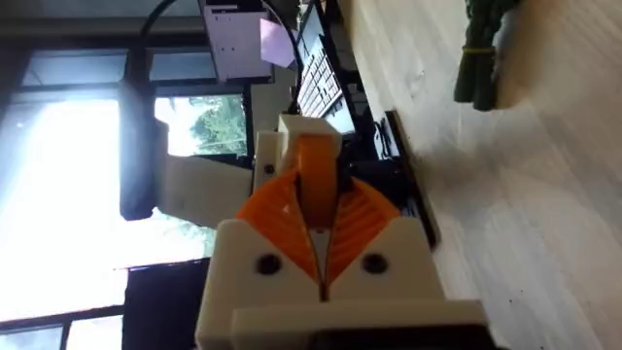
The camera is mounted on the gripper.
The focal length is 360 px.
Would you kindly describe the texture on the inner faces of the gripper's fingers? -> Parallel ridges
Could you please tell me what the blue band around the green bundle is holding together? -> The band is yellow, not blue; it holds green stalk-like pieces.
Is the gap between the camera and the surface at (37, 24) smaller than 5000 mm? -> yes
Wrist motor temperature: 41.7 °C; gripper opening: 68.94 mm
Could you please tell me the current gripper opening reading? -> The gripper opening reads 68.94 mm.
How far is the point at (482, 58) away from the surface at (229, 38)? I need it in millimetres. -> The point at (482, 58) and the surface at (229, 38) are 2902 mm apart.
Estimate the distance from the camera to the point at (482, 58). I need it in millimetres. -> The depth of the point at (482, 58) is 276 mm.
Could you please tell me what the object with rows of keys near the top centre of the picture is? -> A laptop
